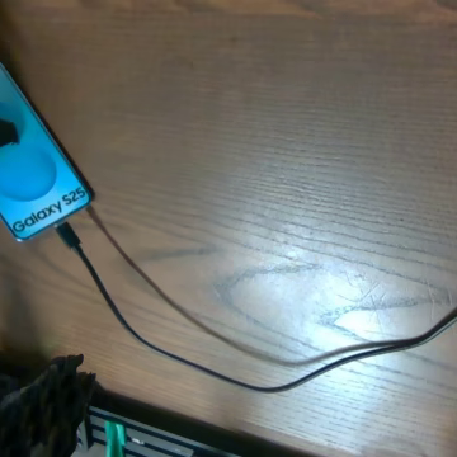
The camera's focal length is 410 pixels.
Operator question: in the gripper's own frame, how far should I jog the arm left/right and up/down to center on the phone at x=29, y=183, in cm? left: 21 cm and down: 4 cm
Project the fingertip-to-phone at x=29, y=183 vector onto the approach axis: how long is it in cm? 26 cm
